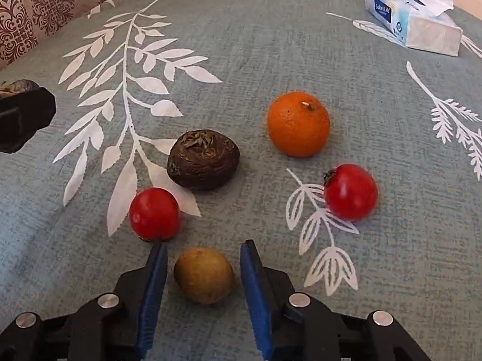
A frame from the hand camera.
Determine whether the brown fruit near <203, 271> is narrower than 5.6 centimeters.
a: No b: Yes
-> b: Yes
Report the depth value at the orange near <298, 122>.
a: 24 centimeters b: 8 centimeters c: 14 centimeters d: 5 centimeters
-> c: 14 centimeters
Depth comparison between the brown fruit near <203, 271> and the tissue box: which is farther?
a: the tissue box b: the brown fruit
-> a: the tissue box
